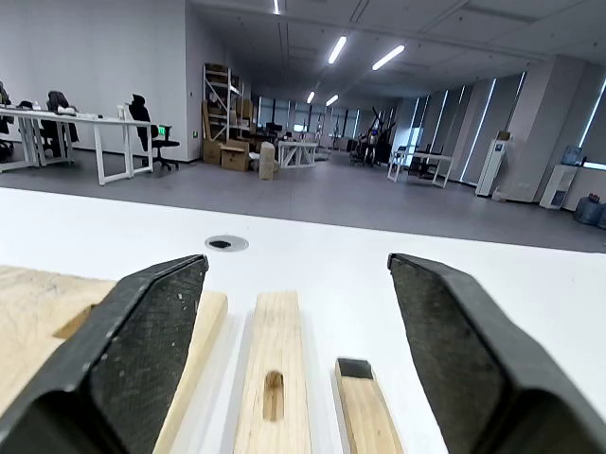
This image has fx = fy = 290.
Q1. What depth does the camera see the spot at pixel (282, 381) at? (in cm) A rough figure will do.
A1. 17

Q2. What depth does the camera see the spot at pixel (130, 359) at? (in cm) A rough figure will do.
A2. 6

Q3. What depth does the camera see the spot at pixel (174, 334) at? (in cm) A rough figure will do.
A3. 8

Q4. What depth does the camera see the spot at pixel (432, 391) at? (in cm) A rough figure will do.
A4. 7

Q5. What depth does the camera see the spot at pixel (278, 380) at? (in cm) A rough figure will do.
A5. 17

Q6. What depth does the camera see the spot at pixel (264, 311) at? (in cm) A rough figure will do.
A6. 23

